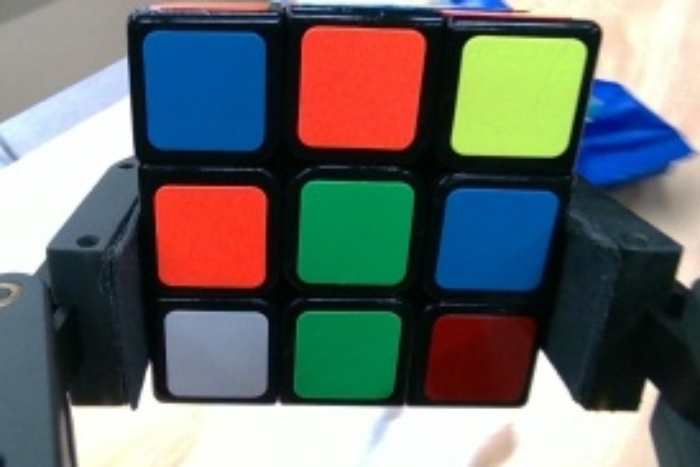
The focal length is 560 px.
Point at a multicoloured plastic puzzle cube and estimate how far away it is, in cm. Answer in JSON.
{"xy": [356, 133], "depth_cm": 8.0}
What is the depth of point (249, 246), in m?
0.085
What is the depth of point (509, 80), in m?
0.077
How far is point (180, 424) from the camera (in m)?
0.223
